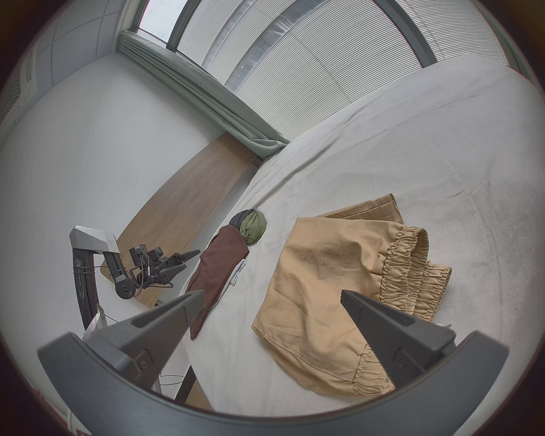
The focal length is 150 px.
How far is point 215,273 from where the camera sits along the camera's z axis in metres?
0.45

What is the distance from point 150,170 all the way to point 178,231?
19.15 inches

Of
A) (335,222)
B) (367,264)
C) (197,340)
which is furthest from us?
(197,340)

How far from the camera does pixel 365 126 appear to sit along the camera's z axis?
1.364ft

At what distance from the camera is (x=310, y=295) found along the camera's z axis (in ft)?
0.54

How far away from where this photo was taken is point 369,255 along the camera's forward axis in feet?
0.49

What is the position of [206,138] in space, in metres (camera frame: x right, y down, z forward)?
(-0.575, -0.700, 1.137)

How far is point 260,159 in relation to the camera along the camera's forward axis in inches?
55.56

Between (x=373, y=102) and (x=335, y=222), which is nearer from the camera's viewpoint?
(x=335, y=222)

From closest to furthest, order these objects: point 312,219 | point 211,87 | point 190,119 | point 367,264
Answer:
point 367,264, point 312,219, point 211,87, point 190,119

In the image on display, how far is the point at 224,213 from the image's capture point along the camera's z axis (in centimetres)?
108.1

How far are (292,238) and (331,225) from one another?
3.21 inches

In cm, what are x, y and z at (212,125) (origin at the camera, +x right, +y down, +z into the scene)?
(-56.4, -88.1, 119.3)

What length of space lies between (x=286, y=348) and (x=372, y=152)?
0.44 m

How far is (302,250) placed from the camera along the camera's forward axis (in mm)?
238

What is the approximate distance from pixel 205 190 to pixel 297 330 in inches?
41.70

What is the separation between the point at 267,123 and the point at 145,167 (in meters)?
1.00

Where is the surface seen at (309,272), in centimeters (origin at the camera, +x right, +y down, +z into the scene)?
(5.7, 8.1, 20.9)

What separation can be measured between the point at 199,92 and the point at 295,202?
1333 millimetres

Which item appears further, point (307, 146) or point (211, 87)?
point (211, 87)

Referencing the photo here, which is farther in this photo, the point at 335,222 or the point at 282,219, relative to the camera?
the point at 282,219

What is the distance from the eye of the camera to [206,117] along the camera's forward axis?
3.777 feet

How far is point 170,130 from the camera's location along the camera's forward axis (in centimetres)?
94.4
